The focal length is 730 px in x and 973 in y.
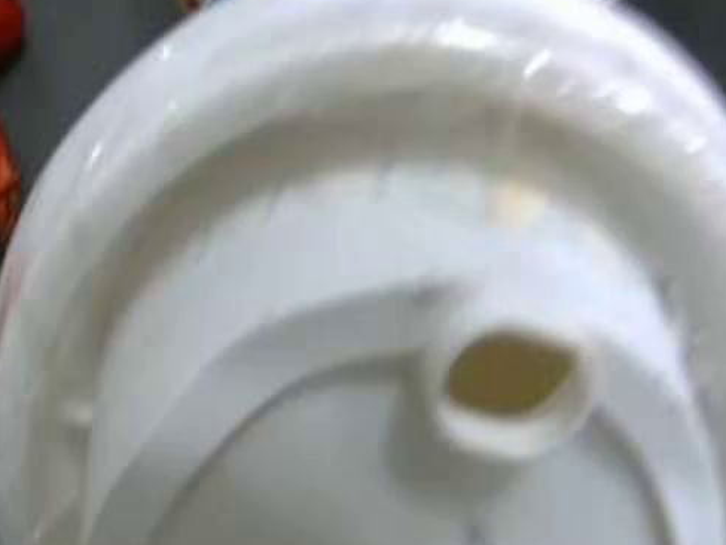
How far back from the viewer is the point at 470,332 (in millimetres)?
65

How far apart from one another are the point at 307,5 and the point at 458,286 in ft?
0.077

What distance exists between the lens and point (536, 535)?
7.6 centimetres

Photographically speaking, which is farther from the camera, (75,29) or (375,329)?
(75,29)

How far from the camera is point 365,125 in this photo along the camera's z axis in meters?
0.068

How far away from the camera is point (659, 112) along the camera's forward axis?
6.9 cm

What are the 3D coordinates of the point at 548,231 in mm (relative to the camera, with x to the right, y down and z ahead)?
(17, -3, 69)

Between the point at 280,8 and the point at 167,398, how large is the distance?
0.096 ft

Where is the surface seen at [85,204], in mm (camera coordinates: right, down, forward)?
(-27, -5, 70)

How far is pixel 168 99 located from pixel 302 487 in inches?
1.22

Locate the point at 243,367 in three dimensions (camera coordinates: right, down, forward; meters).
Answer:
(-0.011, 0.007, 0.066)

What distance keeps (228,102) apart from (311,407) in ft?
0.074

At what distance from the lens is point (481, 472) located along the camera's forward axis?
0.073 metres

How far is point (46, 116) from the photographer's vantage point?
0.215m

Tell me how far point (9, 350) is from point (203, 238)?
0.022 metres

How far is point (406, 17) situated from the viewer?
66 millimetres

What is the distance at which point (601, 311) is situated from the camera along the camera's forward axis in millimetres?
69

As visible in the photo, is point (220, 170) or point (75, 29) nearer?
point (220, 170)

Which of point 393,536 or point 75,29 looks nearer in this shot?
point 393,536

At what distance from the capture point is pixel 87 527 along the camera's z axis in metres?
0.070

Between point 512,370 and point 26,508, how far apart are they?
0.052m
